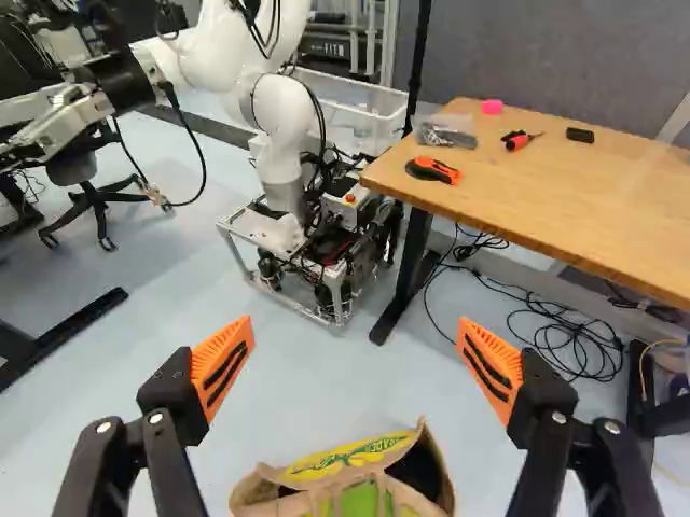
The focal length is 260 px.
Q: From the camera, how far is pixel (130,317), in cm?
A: It's 114.4 cm away.
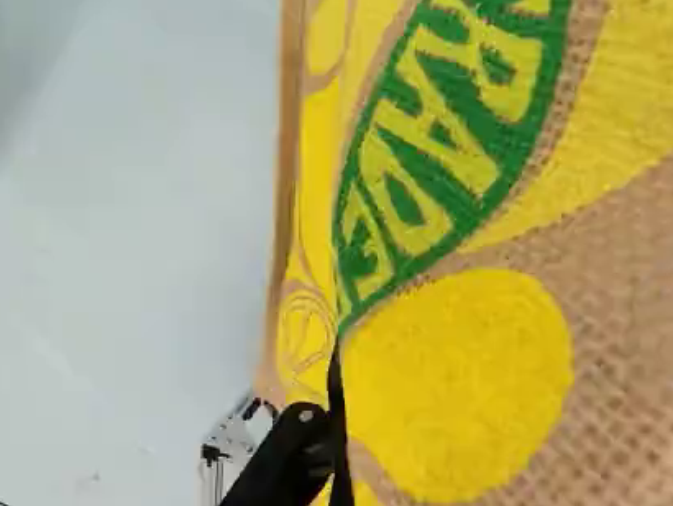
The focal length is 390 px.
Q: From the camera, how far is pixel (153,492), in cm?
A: It's 143.3 cm away.
